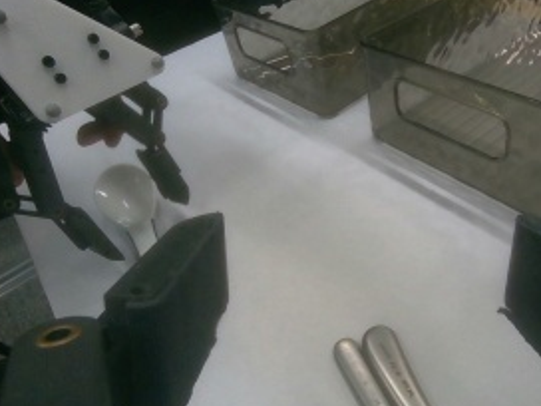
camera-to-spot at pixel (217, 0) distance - 0.415 metres
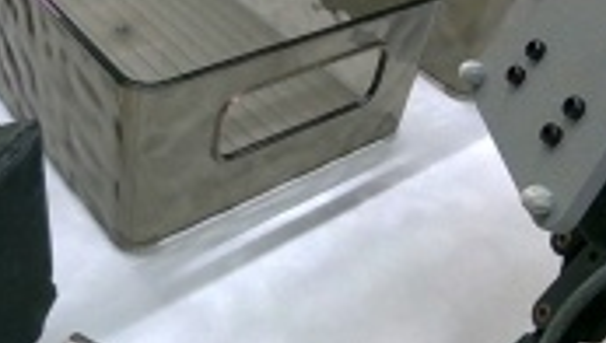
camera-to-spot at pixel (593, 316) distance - 0.221 metres
